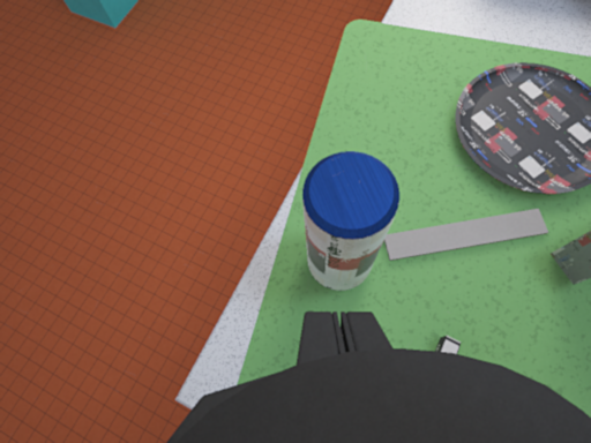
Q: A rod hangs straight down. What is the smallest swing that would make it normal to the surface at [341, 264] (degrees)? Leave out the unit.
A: 90
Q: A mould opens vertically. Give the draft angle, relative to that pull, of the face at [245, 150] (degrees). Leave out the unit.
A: 90
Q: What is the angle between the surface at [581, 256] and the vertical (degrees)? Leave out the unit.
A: 0
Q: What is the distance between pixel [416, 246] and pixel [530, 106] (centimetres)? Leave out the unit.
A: 18.3
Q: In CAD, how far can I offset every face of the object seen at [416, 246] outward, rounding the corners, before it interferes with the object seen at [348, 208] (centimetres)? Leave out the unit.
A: 1.4
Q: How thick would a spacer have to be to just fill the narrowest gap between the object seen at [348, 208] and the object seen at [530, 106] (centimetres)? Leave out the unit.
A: 12.1
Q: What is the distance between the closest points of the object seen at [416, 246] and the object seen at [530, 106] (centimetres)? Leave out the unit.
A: 1.3
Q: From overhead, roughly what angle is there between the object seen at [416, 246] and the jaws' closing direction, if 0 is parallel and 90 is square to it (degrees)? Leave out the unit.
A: 10
